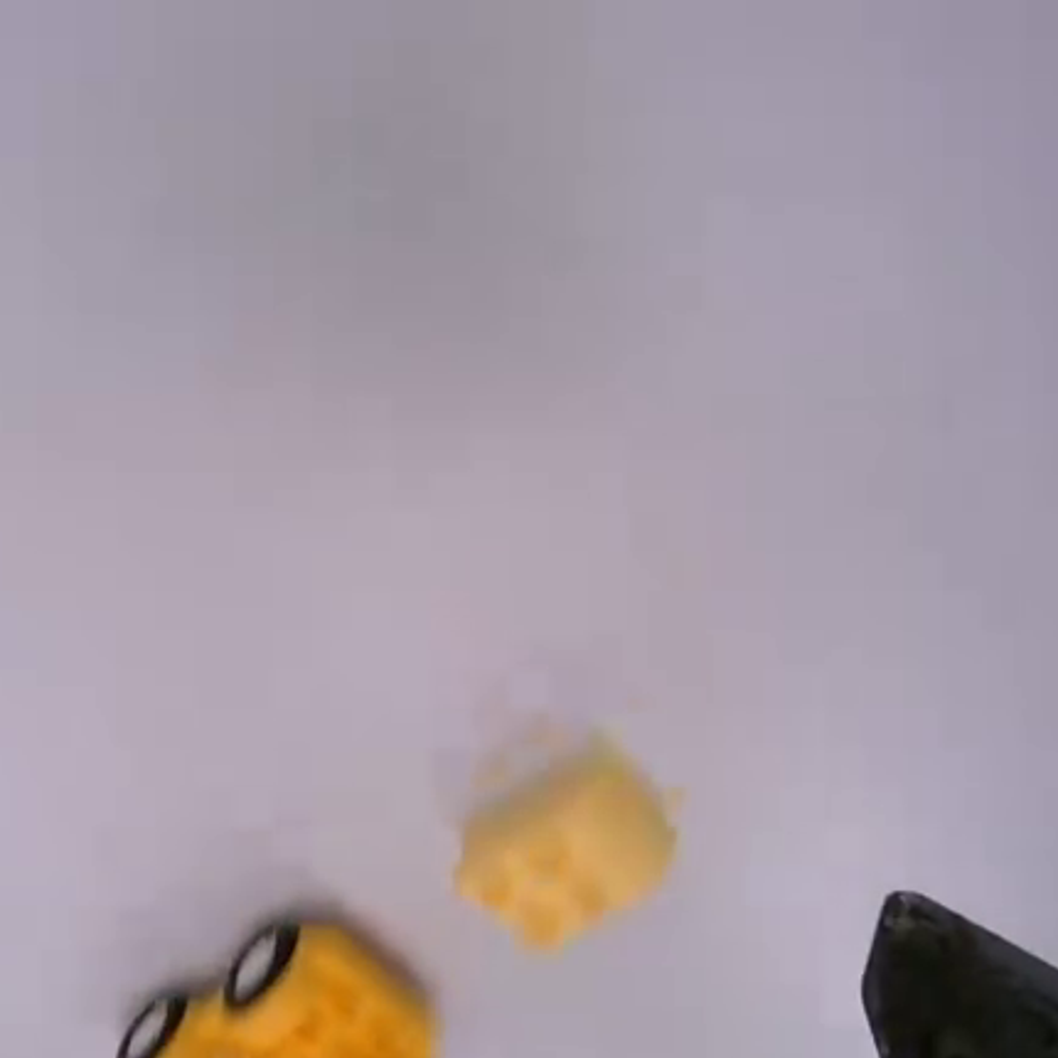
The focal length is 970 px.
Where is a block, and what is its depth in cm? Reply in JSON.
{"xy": [569, 845], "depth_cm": 23.6}
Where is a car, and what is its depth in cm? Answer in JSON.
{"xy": [321, 1014], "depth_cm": 26.5}
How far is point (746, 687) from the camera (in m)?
0.234
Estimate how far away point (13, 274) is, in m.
0.205
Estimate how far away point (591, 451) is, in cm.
21.1
